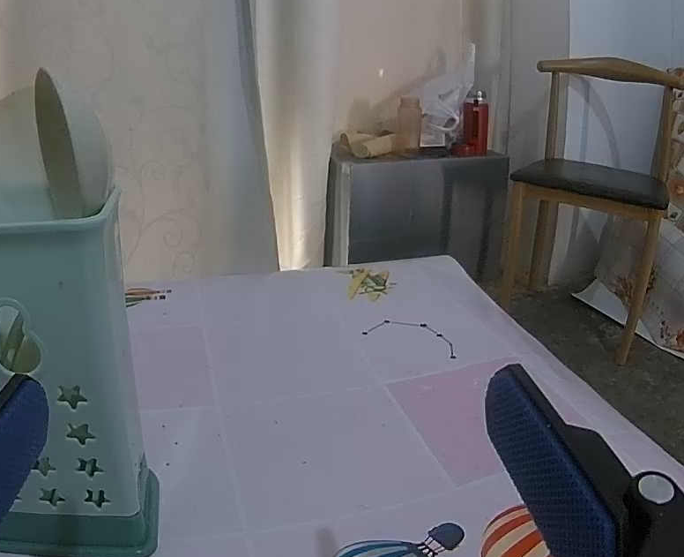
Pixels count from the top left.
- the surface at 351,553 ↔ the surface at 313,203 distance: 1.30 m
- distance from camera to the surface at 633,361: 1.27 m
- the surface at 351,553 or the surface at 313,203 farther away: The surface at 313,203
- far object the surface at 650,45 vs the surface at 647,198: The surface at 650,45
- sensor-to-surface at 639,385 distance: 1.17 m
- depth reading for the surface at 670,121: 1.47 m
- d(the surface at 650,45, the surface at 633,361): 1.09 m
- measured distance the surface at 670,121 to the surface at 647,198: 0.54 m
